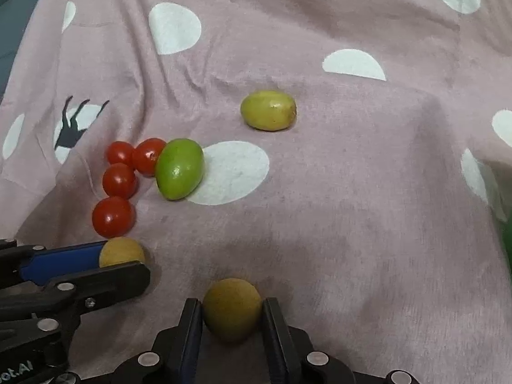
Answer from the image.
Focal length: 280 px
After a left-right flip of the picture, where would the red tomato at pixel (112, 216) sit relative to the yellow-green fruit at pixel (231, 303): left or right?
right
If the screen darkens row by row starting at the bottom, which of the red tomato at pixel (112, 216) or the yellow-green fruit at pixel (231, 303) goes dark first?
the yellow-green fruit
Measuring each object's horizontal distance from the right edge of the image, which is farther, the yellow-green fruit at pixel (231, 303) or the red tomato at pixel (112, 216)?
the red tomato
